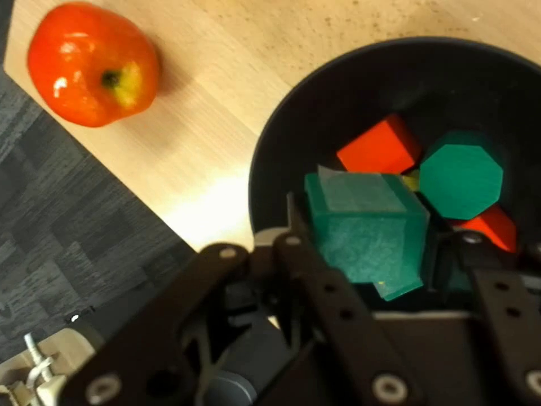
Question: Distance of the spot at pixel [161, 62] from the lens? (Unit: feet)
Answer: 1.0 ft

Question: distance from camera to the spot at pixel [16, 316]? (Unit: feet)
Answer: 8.3 ft

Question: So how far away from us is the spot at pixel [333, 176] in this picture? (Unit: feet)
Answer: 0.6 ft

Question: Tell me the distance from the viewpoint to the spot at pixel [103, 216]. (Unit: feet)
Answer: 5.9 ft

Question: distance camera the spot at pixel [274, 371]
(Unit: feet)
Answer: 3.8 ft

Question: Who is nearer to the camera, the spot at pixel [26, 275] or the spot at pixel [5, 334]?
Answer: The spot at pixel [26, 275]

